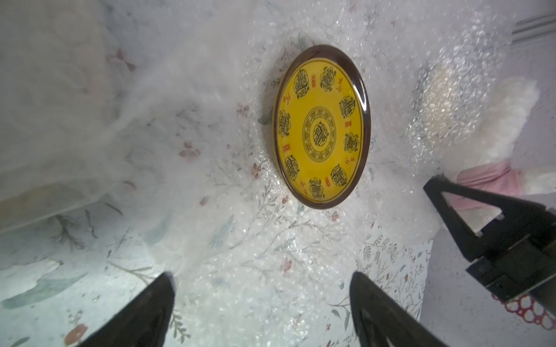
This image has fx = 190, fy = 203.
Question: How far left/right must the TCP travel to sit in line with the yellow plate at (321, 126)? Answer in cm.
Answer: 6.0 centimetres to the right, more or less.

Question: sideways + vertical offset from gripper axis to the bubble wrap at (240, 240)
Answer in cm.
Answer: In the tool frame, pointing the fingers straight at the bubble wrap at (240, 240) calls for a shift of 2.0 centimetres to the left and 3.6 centimetres down.

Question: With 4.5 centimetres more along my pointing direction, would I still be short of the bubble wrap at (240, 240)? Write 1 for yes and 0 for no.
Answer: 1

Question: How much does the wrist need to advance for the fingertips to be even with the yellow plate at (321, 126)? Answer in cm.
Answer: About 14.1 centimetres, forward only.

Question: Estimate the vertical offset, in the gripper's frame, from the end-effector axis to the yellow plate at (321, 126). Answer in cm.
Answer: The gripper's vertical error to the yellow plate at (321, 126), expressed in its own frame, is 3.6 centimetres up.

